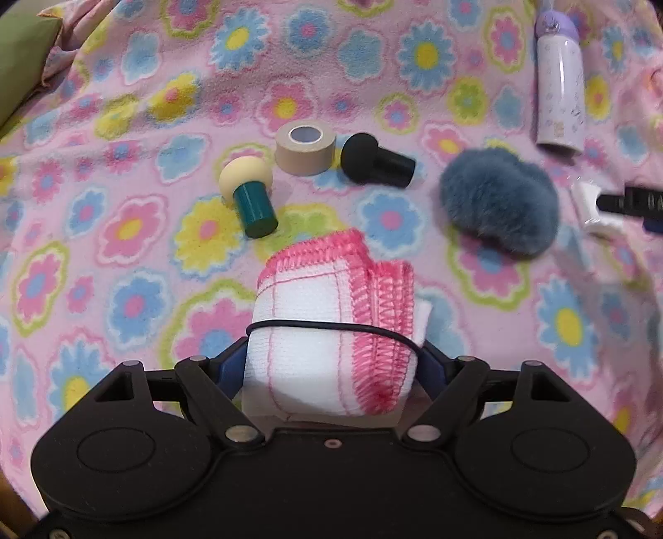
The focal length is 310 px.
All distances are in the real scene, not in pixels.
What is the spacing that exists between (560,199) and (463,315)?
19.1 centimetres

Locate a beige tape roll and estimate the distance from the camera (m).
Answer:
(305, 149), 0.219 m

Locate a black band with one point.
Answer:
(332, 326)

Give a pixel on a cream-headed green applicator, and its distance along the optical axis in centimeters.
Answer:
(249, 195), 19.1 centimeters

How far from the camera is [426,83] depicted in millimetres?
265

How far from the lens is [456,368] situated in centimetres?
9.9

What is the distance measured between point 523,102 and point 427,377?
341mm

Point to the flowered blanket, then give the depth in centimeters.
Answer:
(124, 257), 18.0 centimeters

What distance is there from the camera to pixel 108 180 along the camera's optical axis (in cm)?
21.3

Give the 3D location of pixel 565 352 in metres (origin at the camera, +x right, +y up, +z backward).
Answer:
(0.153, -0.054, -0.158)

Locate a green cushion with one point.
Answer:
(21, 54)

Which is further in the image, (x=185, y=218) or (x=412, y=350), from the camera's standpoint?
(x=185, y=218)

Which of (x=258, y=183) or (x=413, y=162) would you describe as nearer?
(x=258, y=183)

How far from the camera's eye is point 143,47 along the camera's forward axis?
21.6cm

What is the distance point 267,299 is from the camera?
4.93 inches

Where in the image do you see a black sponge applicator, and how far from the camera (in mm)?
(375,160), 217 mm

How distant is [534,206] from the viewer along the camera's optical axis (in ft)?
0.522

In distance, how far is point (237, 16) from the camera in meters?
0.217

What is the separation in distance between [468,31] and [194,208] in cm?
31.8

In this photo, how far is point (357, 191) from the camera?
0.750 feet

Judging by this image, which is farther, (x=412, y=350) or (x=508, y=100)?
(x=508, y=100)

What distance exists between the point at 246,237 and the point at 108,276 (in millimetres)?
104

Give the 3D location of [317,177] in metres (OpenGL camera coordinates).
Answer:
(-0.014, 0.073, -0.236)
